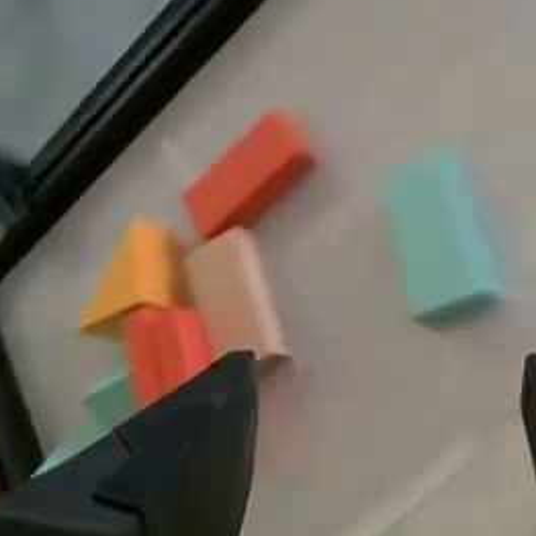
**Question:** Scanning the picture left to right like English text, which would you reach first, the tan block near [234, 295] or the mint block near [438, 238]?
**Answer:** The tan block.

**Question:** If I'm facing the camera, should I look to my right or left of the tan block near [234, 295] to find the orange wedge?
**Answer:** Right.

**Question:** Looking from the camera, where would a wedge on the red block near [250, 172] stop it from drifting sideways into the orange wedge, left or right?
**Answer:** Left.

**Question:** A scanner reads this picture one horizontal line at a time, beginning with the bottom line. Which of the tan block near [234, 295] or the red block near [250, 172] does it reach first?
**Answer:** The tan block.

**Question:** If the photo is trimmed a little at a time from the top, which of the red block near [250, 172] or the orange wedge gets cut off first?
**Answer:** The red block.

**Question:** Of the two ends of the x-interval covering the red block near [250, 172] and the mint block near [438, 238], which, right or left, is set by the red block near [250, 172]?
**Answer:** Left.

